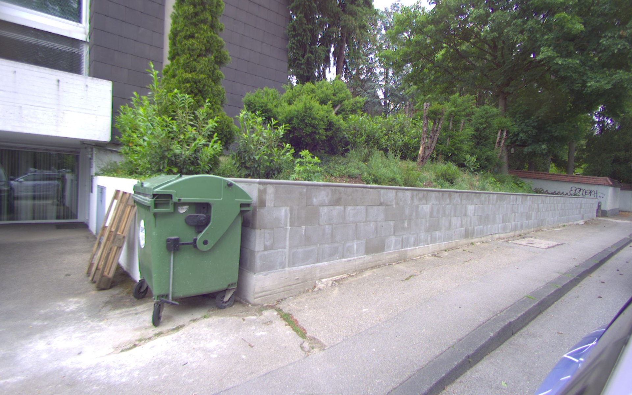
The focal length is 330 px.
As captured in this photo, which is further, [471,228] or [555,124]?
[555,124]

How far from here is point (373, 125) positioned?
422 inches

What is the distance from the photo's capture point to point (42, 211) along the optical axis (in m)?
9.06

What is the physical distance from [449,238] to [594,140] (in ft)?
81.7

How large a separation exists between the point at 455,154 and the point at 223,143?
968 centimetres

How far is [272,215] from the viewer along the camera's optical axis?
3.92 metres

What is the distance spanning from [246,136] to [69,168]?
6958 millimetres

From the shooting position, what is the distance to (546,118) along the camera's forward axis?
17072 mm

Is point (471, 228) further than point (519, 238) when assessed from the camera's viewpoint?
No

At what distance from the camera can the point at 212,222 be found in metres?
3.32

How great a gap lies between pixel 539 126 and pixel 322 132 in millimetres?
16205

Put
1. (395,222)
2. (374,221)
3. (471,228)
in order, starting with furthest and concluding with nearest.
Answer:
(471,228)
(395,222)
(374,221)

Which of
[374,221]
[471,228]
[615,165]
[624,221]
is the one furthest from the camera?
[615,165]

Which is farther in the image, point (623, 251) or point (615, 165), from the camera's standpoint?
point (615, 165)

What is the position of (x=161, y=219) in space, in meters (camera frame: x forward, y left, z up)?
(3.13, 1.44, -0.24)

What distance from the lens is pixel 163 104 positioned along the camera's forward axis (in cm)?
517

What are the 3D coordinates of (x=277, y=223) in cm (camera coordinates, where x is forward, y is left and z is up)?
(396, 41, -35)

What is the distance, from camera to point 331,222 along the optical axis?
4.56 metres

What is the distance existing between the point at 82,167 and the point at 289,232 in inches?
329

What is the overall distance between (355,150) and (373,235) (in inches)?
146

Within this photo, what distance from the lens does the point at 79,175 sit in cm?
939

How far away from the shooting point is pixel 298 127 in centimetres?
685

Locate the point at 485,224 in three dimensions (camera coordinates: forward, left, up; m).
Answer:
(7.99, -4.25, -0.72)
